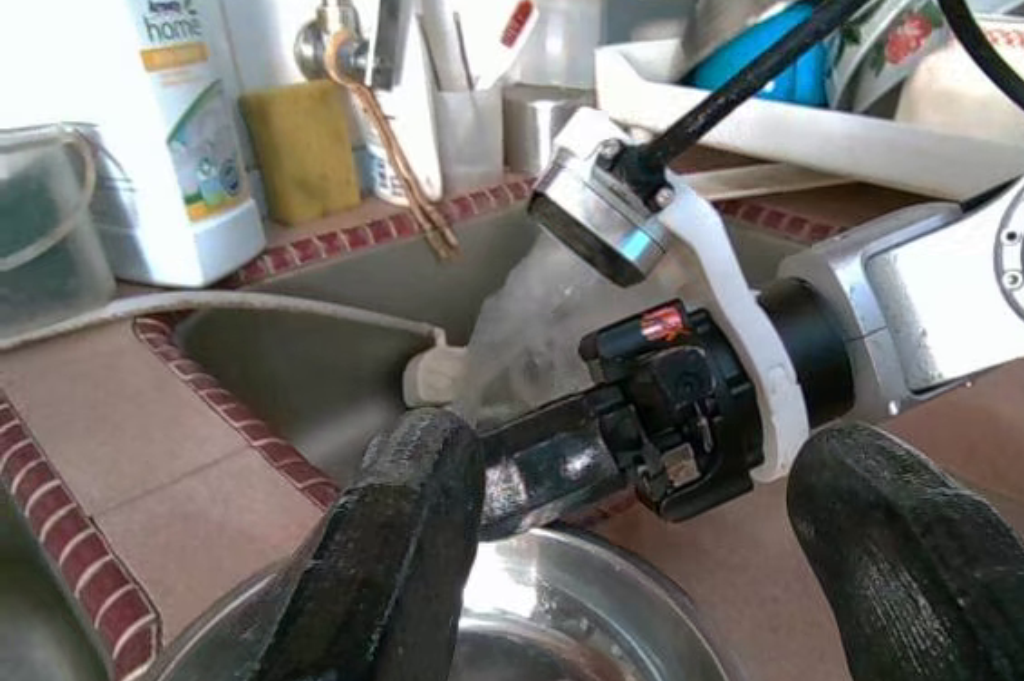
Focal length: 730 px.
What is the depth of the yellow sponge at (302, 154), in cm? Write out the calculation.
Real size ≈ 9.0 cm
Edges: (288, 85), (316, 216)
Size in the image = √((316 − 288)² + (216 − 85)²) = 134 px
Depth = focal length × real size ÷ size in the image = 730 × 9.0 ÷ 134 = 49.0 cm
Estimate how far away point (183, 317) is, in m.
0.427
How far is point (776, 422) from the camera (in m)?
0.199
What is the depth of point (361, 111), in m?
0.539
